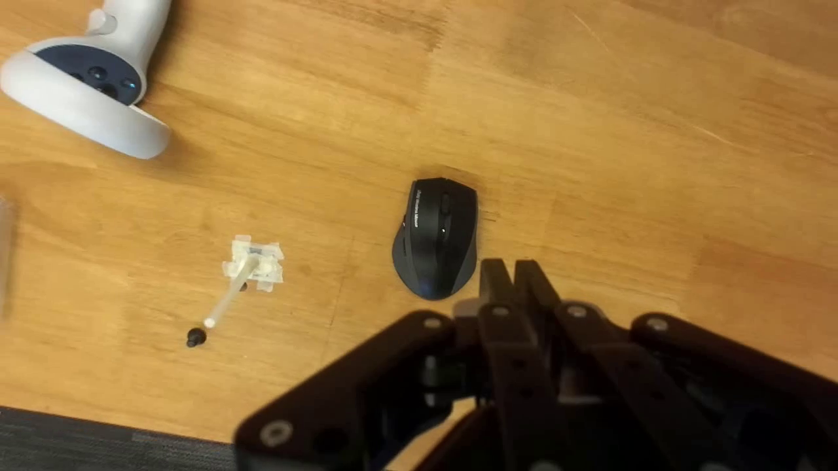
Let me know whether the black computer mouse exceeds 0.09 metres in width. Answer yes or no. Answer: no
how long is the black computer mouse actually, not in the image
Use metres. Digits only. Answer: 0.10
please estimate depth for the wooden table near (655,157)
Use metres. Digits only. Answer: 0.41
